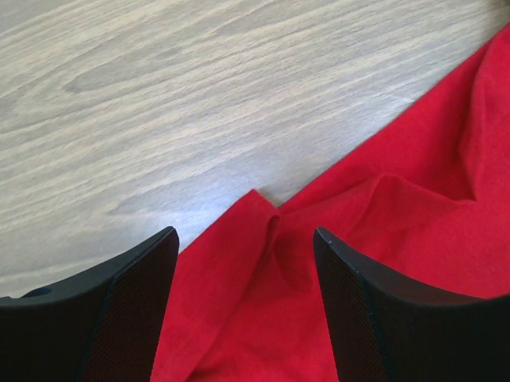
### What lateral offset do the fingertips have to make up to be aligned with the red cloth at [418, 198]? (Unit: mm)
99 right

